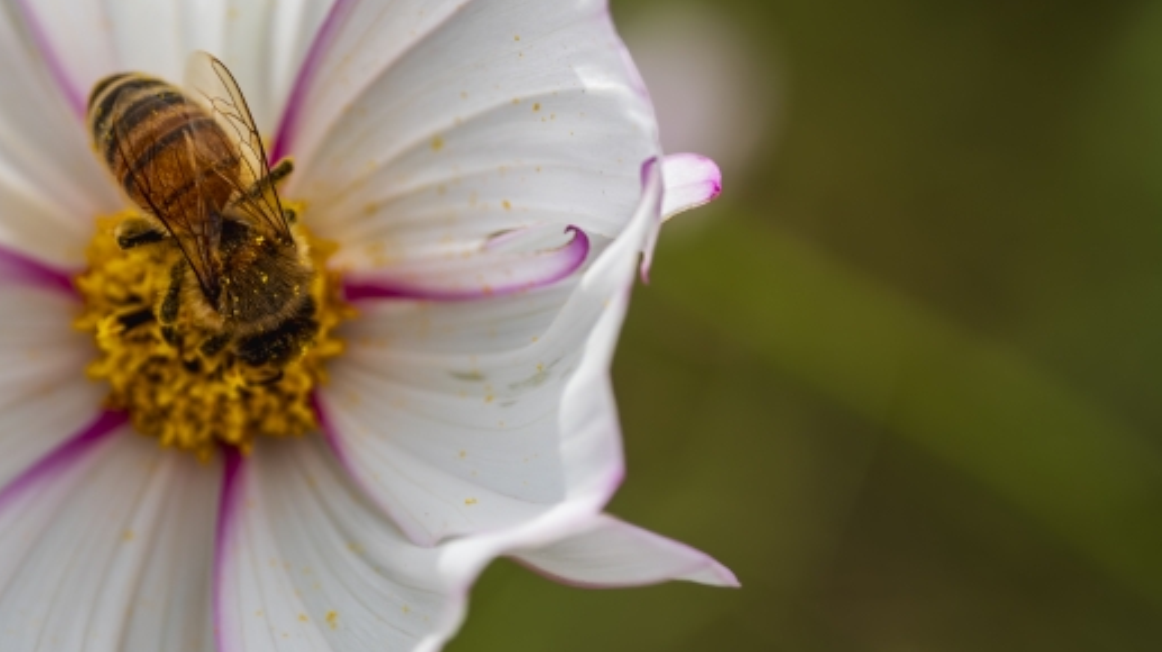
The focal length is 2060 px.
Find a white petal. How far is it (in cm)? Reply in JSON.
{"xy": [468, 77], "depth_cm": 8.1}
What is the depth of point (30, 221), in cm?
9.0
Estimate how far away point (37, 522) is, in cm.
8.7
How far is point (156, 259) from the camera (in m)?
0.088
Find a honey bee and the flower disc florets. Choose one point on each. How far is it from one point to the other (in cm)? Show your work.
Honey bee: pixel (207, 210), depth: about 8.4 cm
Flower disc florets: pixel (192, 363), depth: about 8.8 cm
Difference in the image plane: about 0.6 cm
Depth difference = 8.8 - 8.4 = 0.4 cm
Straight-line distance = sqrt(difference in the image plane^2 + depth difference^2) = sqrt(0.6^2 + 0.4^2) = 0.7 cm
